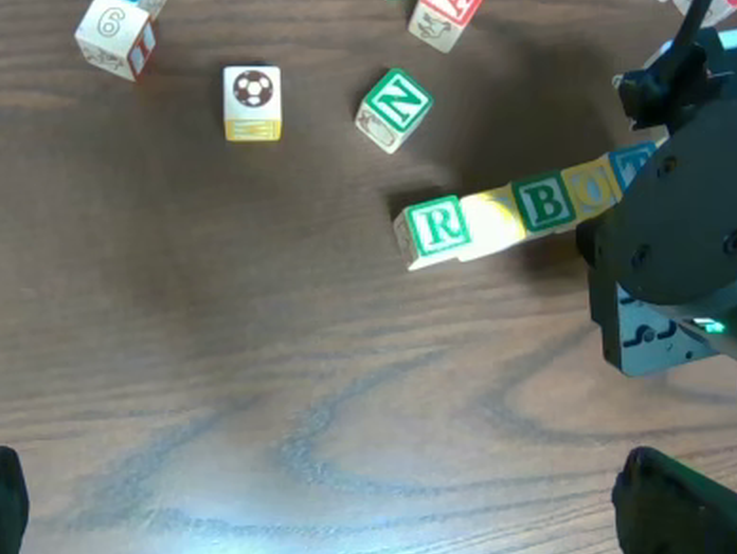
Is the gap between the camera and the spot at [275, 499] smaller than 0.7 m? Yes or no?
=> Yes.
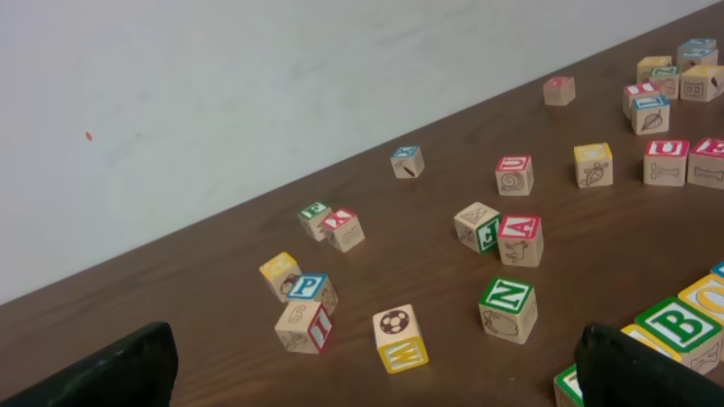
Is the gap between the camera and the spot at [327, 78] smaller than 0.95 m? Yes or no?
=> Yes.
